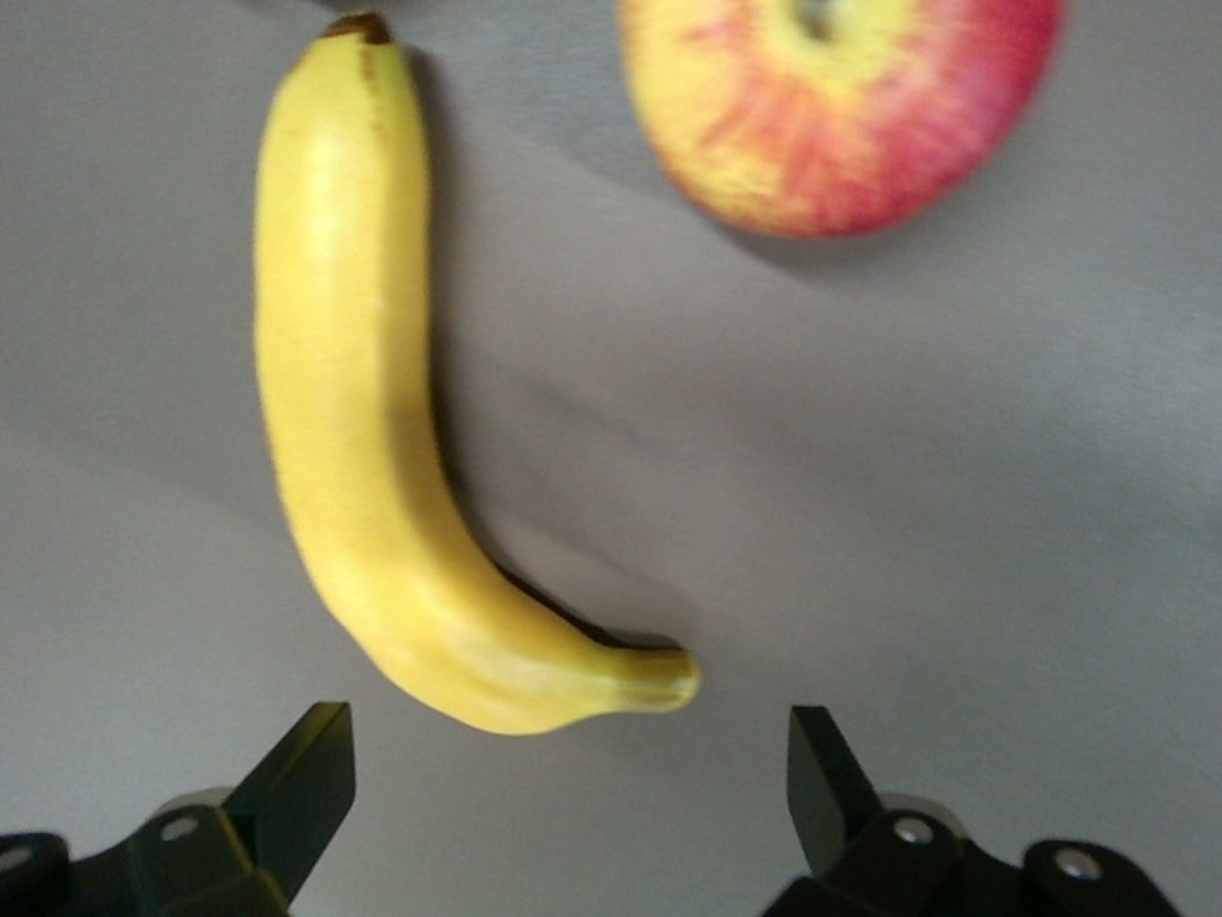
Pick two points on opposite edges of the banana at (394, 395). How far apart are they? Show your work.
Actual size ≈ 17.0 cm
Edges: (265, 124), (555, 729)
Apparent size = √((555 − 265)² + (729 − 124)²) = 671 px
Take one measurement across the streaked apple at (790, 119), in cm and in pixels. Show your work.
Actual size ≈ 6.0 cm
Edges: (640, 119), (1016, 119)
Apparent size = 1016 − 640 = 376 px
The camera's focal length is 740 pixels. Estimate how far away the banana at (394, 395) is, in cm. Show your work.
Distance = focal length × actual size ÷ apparent size = 740 × 17.0 ÷ 671 = 18.7 cm
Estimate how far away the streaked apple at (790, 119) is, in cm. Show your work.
Distance = focal length × actual size ÷ apparent size = 740 × 6.0 ÷ 376 = 11.8 cm
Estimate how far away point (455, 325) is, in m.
0.203
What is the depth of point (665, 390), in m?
0.199
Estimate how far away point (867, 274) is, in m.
0.182
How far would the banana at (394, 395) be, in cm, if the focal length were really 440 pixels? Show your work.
Distance = focal length × actual size ÷ apparent size = 440 × 17.0 ÷ 671 = 11.1 cm
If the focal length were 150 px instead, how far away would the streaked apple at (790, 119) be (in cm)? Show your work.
Distance = focal length × actual size ÷ apparent size = 150 × 6.0 ÷ 376 = 2.4 cm
